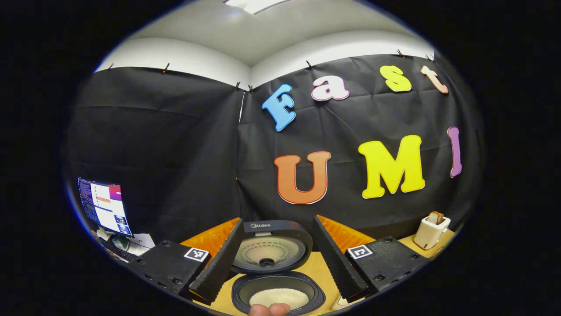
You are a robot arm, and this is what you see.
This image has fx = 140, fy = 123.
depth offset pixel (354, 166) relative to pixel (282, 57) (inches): -26
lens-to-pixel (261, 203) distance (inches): 31
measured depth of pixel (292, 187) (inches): 28
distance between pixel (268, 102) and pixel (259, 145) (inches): 14
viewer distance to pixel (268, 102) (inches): 35
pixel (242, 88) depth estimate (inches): 40
